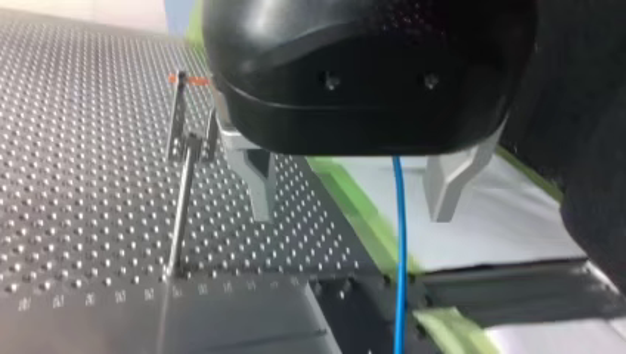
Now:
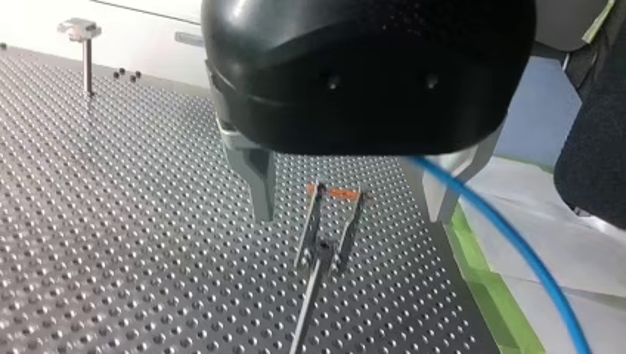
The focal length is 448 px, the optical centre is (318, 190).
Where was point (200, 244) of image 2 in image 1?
[50, 170]
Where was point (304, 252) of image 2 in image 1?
[174, 143]
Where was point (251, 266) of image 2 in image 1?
[113, 184]
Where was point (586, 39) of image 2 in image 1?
out of view
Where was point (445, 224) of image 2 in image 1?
hidden
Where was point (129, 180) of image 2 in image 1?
out of view
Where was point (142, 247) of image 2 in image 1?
out of view
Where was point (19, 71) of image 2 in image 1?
out of view
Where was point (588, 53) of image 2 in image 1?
out of view
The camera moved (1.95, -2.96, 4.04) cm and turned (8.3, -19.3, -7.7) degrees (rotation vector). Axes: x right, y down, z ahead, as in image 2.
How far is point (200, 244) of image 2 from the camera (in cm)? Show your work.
In image 1: (50, 170)
Lens distortion: small
Without the rotation = (50, 170) rotated by (-8.3, 19.3, 7.7) degrees = (226, 212)
Parallax in y = 212 - 244 = -32 px
Pixels from centre = 212 - 190 = 22 px
Depth = (focal length * move down - pixels from centre * move ahead) / parallax = (448 * (-2.96) - 22 * 4.04) / (-32) = (-1326.08 - 88.88) / (-32) = -1414.96 / (-32) = 44.2 cm
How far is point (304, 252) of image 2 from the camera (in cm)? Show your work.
In image 1: (174, 143)
Lens distortion: small
Without the rotation = (174, 143) rotated by (-8.3, 19.3, 7.7) degrees = (333, 201)
Parallax in y = 201 - 252 = -51 px
Pixels from centre = 201 - 190 = 11 px
Depth = (focal length * move down - pixels from centre * move ahead) / parallax = (448 * (-2.96) - 11 * 4.04) / (-51) = (-1326.08 - 44.44) / (-51) = -1370.52 / (-51) = 26.9 cm
